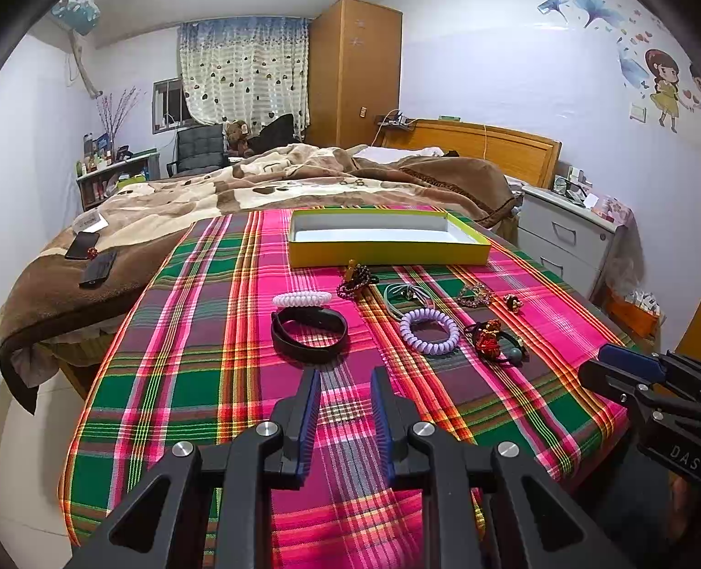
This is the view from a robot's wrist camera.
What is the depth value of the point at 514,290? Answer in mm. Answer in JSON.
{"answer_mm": 324}
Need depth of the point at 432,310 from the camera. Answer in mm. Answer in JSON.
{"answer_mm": 251}
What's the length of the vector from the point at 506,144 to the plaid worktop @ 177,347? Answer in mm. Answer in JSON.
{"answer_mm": 1643}
